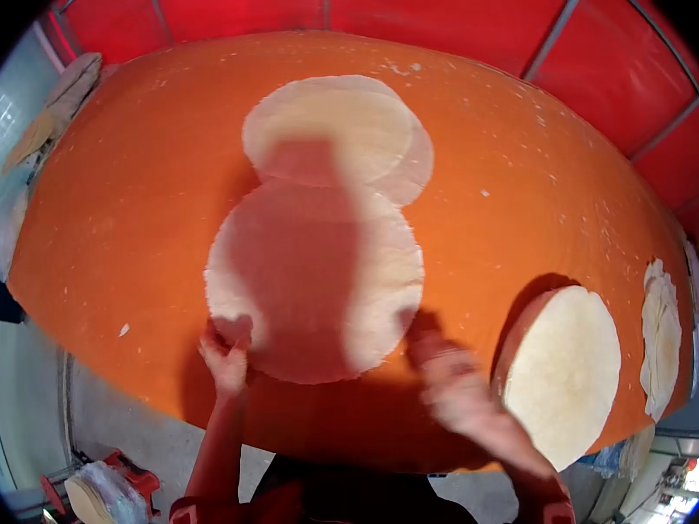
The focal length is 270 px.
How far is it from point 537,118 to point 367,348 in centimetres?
92.5

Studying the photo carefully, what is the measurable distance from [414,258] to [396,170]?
18.7 cm

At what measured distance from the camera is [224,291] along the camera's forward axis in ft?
1.375

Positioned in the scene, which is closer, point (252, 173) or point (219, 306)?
point (219, 306)

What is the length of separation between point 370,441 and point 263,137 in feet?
2.080

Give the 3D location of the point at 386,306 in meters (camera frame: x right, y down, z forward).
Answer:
(0.060, 0.072, 0.427)

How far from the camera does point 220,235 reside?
445 mm

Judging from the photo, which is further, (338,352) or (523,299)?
(523,299)

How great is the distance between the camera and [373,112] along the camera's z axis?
1.802 ft

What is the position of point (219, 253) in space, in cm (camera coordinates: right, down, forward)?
(-23.0, -1.8, 43.5)

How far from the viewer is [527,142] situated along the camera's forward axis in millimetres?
593

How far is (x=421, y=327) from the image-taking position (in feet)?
1.389

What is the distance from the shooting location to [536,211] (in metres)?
0.523

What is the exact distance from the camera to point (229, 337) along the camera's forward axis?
0.394 meters

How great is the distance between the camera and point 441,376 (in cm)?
26.4

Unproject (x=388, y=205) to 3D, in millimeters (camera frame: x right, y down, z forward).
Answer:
(72, -105, 483)

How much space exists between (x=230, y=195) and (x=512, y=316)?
0.586 meters

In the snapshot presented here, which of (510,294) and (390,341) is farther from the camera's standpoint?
(510,294)

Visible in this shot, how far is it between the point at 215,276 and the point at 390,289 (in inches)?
11.90

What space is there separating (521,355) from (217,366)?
458mm

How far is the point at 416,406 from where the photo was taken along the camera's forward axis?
386 mm
